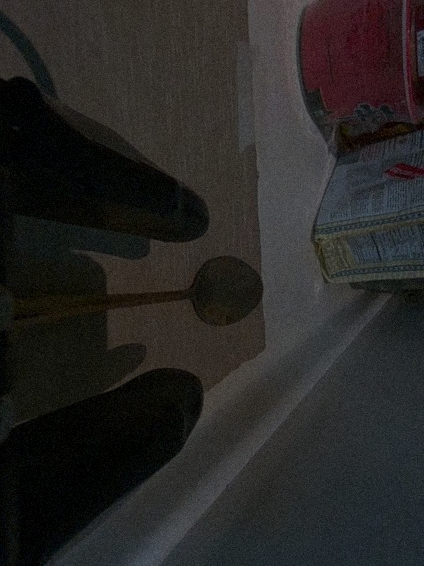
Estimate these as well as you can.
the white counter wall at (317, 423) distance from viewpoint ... 21.6 centimetres
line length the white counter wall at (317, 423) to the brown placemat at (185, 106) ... 19.8 centimetres
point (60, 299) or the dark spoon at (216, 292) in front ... point (60, 299)
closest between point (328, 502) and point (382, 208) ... point (328, 502)
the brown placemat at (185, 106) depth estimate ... 18.6 centimetres
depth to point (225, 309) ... 21.2 centimetres
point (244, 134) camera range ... 23.5 centimetres
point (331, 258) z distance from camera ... 35.1 centimetres
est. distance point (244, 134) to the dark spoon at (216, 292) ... 10.8 centimetres
